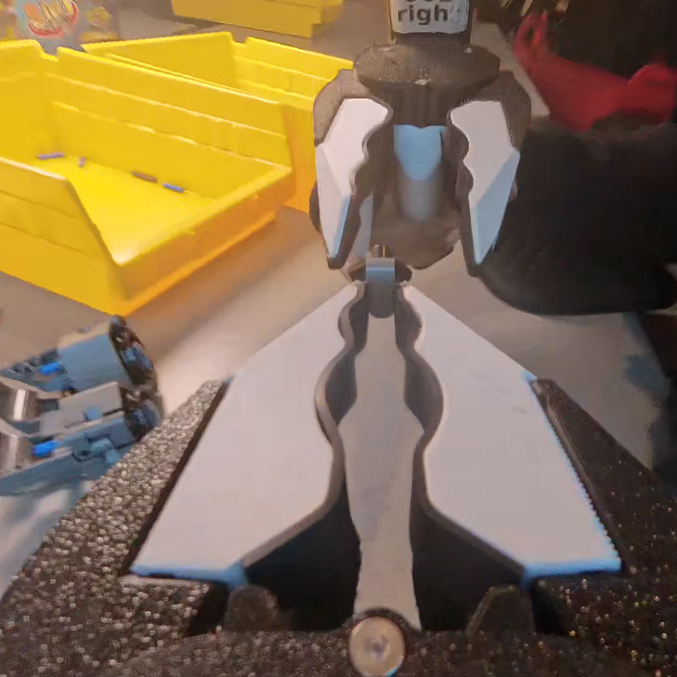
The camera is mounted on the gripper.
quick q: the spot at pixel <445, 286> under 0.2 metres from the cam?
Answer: no
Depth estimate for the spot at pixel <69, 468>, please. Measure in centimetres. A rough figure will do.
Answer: Maybe 23 centimetres.
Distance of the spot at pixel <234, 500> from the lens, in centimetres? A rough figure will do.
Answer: Maybe 7 centimetres.
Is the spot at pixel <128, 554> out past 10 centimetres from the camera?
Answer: no
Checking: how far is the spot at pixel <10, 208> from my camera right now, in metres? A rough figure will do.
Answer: The spot at pixel <10, 208> sits about 0.32 metres away.
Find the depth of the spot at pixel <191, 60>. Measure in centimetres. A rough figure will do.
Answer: Depth: 61 centimetres.
